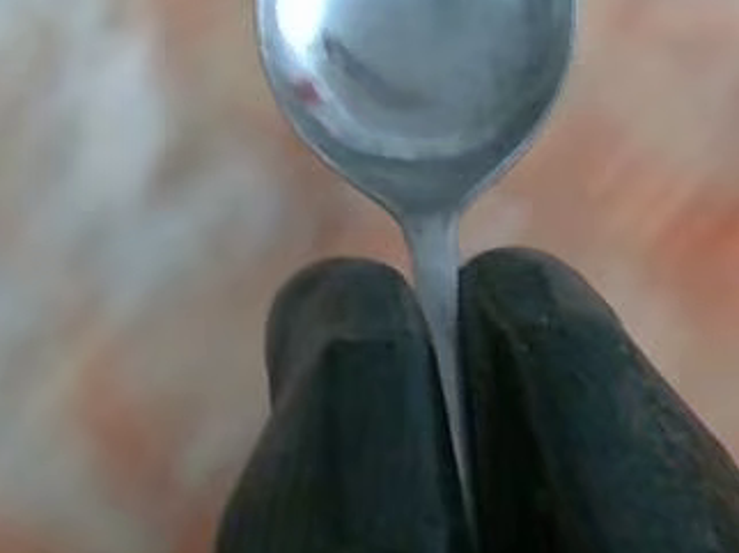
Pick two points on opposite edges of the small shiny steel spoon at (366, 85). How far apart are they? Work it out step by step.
Real size ≈ 3.6 cm
Edge pixels: (261, 53), (531, 135)
Size in the image = sqrt((531 - 261)^2 + (135 - 53)^2) = 282 px
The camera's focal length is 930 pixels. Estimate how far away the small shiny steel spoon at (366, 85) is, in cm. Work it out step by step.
Depth = focal length * real size / size in the image = 930 * 3.6 / 282 = 11.9 cm
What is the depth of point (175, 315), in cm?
16.2
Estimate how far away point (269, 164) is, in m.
0.189
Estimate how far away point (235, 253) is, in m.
0.172
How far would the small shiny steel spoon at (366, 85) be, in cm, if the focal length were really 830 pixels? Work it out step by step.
Depth = focal length * real size / size in the image = 830 * 3.6 / 282 = 10.6 cm
